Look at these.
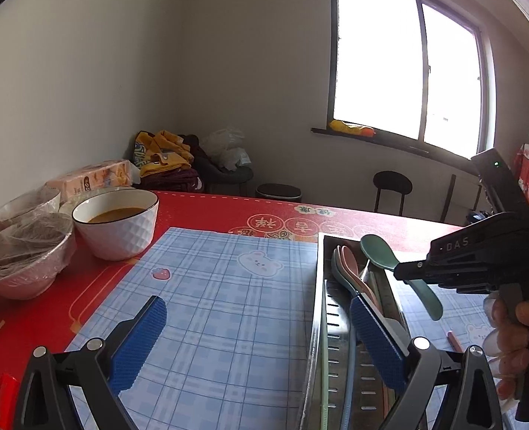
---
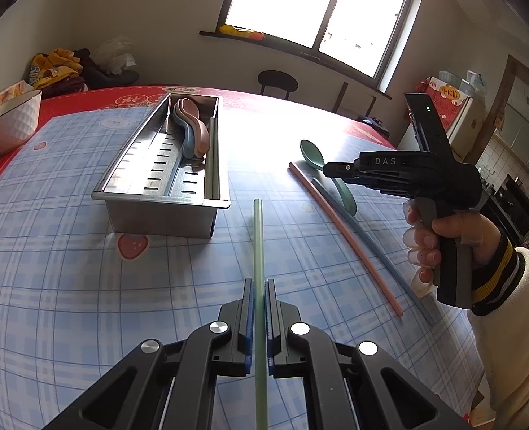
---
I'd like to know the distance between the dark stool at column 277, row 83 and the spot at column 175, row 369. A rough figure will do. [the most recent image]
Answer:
138 cm
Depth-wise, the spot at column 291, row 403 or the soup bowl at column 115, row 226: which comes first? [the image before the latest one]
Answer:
The spot at column 291, row 403
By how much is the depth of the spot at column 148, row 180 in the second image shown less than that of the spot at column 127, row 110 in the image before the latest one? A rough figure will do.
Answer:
53 cm
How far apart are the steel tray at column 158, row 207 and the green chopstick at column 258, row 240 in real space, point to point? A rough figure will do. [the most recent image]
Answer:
7 cm
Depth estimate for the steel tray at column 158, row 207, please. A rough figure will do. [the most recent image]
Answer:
14 cm
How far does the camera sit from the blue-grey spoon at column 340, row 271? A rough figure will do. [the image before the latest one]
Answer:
27 cm
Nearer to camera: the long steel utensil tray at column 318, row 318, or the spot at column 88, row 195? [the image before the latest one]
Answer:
The long steel utensil tray at column 318, row 318
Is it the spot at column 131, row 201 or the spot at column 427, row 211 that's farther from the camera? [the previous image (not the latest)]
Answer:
The spot at column 427, row 211
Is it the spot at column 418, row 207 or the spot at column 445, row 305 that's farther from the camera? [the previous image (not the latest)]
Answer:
The spot at column 418, row 207
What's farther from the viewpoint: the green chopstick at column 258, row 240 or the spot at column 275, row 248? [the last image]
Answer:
The spot at column 275, row 248
